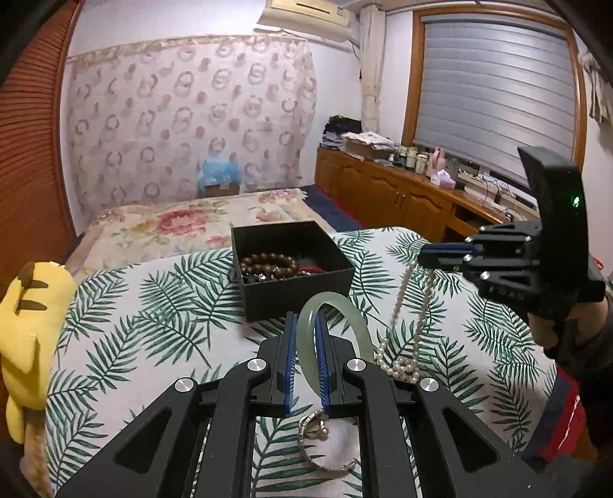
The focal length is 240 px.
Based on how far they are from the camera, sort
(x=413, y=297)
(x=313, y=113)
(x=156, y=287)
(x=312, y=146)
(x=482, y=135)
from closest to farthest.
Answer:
(x=156, y=287), (x=413, y=297), (x=482, y=135), (x=313, y=113), (x=312, y=146)

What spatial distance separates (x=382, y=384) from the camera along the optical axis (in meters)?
0.069

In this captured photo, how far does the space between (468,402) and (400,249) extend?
31.2 cm

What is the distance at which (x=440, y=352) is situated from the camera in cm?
23.7

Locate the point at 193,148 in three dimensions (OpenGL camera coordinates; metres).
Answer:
(-0.973, 0.969, -1.693)

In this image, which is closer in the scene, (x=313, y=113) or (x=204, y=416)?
(x=204, y=416)

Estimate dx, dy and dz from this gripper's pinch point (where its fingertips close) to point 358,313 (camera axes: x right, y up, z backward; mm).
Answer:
(33, 1, -15)

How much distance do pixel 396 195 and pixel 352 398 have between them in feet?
5.389

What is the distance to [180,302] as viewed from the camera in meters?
0.266

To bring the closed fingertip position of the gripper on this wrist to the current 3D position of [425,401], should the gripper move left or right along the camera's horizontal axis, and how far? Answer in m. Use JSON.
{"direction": "right", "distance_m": 0.038}

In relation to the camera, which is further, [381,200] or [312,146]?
[312,146]

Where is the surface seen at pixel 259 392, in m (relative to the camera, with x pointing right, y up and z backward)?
(-0.016, -0.045, -0.070)

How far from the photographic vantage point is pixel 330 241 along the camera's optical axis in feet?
1.040

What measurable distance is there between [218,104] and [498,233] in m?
2.141

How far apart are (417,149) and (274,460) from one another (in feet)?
7.336

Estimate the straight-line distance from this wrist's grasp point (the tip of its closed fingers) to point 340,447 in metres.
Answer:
0.124

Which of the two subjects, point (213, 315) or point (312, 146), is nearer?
point (213, 315)

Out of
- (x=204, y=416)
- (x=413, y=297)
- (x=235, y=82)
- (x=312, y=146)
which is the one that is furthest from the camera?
(x=312, y=146)

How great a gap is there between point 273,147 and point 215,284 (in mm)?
2025

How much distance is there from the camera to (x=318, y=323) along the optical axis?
113 mm

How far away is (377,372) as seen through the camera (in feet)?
0.248

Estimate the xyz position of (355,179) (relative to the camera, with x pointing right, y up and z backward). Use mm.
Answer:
(406, 673, -1834)

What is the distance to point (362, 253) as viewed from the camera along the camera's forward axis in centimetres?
40.7

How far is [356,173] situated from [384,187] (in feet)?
1.106

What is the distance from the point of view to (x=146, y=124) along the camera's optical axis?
4.435 feet

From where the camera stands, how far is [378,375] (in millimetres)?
74

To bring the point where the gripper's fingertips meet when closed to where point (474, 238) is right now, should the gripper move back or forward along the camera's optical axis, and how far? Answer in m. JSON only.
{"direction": "forward", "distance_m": 0.048}
